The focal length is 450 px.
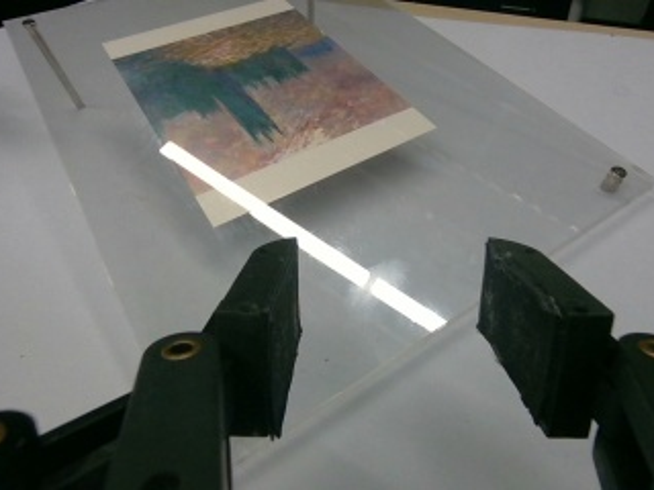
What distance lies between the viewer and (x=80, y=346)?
195 mm

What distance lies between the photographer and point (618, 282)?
0.608 ft

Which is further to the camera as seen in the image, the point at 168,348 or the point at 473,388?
the point at 473,388

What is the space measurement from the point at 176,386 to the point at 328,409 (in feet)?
0.353

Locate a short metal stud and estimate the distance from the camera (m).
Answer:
[616, 180], 0.223 m

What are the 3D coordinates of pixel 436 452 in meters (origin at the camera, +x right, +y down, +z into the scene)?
(0.037, 0.069, 0.146)

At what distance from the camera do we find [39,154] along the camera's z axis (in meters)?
0.319

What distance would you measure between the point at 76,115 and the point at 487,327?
369mm

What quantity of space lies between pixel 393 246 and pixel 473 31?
0.286 meters

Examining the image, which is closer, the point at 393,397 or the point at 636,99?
the point at 393,397

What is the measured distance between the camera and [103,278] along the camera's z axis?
0.222 meters

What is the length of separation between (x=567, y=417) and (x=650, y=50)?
0.386m

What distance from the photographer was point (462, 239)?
21.3 cm

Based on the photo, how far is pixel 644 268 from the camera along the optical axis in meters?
0.189

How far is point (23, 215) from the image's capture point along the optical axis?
0.878 feet

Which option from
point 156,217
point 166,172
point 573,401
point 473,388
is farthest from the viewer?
point 166,172

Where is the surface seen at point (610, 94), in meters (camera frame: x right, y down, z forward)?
(0.195, -0.104, 0.293)

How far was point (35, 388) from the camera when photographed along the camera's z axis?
18.2 cm
